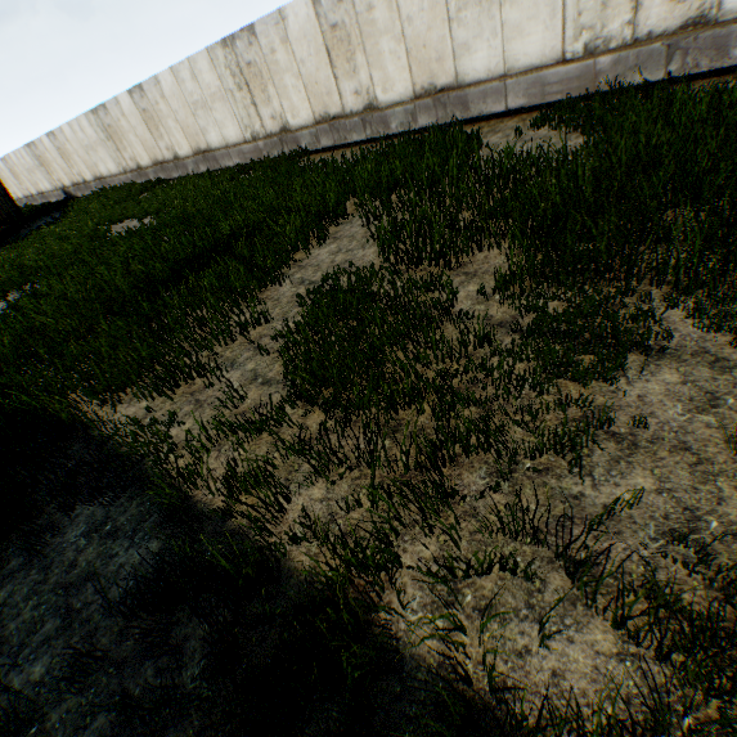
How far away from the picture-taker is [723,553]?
225 cm

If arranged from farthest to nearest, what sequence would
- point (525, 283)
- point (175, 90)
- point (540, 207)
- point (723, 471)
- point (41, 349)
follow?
point (175, 90) → point (41, 349) → point (540, 207) → point (525, 283) → point (723, 471)

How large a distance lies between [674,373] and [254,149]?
1605cm

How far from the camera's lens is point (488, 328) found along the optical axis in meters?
4.23

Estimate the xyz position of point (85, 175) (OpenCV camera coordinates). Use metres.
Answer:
(-17.06, -11.60, 24.15)

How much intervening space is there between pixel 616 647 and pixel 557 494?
0.86 m

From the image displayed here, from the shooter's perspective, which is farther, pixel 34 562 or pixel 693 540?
pixel 34 562

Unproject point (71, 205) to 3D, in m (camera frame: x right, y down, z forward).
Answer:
(-16.04, -8.80, 21.61)

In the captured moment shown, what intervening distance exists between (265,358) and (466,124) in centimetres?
946

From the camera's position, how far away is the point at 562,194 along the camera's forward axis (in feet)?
16.5

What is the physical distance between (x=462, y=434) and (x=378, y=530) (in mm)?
935

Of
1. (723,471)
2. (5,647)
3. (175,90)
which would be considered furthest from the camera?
(175,90)

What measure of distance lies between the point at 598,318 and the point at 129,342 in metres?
6.13

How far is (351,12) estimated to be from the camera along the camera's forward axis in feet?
34.2

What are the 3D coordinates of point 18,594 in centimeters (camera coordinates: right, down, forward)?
(-293, 189, 334)

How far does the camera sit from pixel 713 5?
732 cm

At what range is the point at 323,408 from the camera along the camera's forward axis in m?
3.89

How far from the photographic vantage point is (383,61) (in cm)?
1078

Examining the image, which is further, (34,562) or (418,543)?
(34,562)

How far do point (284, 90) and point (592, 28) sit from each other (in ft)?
28.6

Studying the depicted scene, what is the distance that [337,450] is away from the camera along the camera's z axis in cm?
355

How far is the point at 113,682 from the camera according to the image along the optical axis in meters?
2.59

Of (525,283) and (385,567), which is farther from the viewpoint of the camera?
(525,283)
